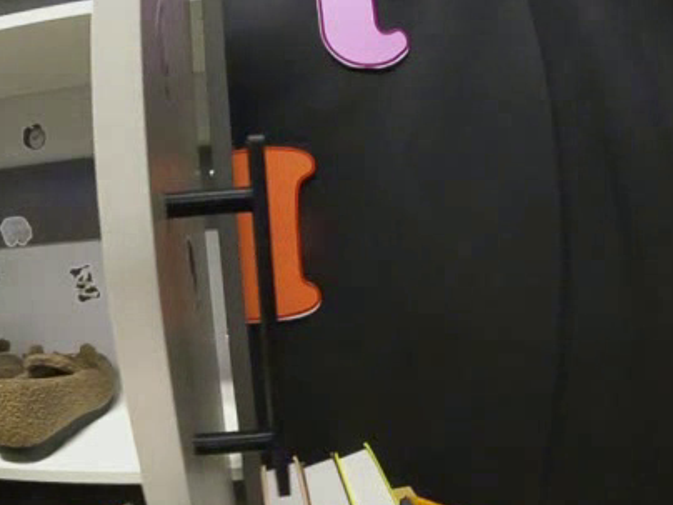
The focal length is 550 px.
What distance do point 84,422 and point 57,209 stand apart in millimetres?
338

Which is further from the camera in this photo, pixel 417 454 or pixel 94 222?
pixel 417 454

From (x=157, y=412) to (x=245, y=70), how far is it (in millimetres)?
824

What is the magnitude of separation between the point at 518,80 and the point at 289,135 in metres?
0.475

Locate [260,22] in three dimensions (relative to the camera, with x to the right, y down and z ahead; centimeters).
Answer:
(-12.2, -46.2, 85.6)

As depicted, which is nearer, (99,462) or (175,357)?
(175,357)

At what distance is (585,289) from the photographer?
0.973 meters

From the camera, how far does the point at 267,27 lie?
85.8 centimetres

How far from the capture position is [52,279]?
66.5 centimetres

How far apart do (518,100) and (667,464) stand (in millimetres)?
849

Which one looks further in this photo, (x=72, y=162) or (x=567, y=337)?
(x=567, y=337)

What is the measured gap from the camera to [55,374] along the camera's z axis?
0.529 m

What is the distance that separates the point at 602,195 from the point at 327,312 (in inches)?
23.03

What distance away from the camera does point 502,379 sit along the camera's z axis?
0.982m

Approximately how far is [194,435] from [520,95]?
975 millimetres

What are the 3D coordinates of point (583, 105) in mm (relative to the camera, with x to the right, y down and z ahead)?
(496, -323, 936)

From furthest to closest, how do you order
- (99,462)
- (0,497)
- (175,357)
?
(0,497), (99,462), (175,357)

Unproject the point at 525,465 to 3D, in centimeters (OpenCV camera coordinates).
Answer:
(42.2, 51.0, 101.3)

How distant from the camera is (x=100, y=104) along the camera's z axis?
0.451 feet

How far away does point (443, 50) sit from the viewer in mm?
924

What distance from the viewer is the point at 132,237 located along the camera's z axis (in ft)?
0.470

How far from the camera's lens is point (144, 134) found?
0.141m

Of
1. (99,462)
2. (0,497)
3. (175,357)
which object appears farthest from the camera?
(0,497)
